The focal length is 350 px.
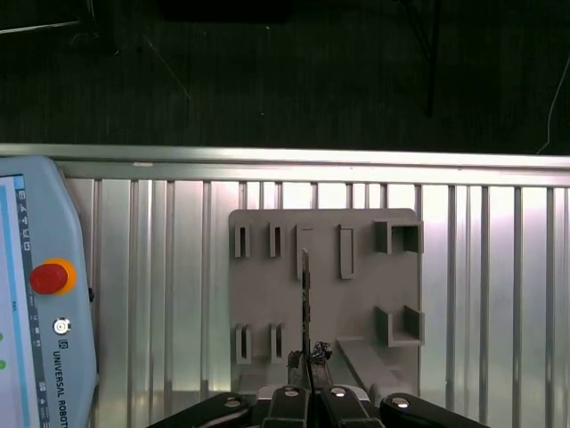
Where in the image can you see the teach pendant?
(53, 375)

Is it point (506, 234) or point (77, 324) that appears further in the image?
point (506, 234)

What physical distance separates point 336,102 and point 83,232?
100.6 cm

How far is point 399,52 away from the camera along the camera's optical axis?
1.224 metres

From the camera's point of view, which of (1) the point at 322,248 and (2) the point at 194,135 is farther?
(2) the point at 194,135

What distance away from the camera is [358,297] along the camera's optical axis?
0.389 meters

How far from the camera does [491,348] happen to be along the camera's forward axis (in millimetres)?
401

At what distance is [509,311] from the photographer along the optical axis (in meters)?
0.403

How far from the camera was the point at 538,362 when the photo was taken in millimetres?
404

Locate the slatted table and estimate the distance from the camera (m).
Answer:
(152, 285), 0.384 m

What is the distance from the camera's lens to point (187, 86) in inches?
46.78

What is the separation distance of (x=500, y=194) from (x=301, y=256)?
0.796ft

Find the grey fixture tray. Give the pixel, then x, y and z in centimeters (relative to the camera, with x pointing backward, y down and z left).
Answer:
(268, 312), at (-38.5, 10.3, 1.8)

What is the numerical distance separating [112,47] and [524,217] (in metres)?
1.291

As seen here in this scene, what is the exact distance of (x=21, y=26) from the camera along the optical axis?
3.825 ft

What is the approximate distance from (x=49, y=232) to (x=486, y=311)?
47.8cm

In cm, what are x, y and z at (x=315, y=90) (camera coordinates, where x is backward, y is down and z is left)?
(-120.7, -43.7, -10.6)

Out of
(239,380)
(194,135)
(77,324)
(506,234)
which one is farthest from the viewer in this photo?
(194,135)

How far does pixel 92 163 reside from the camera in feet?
1.259

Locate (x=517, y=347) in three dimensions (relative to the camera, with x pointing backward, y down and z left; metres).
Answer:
(-0.403, 0.149, -0.269)
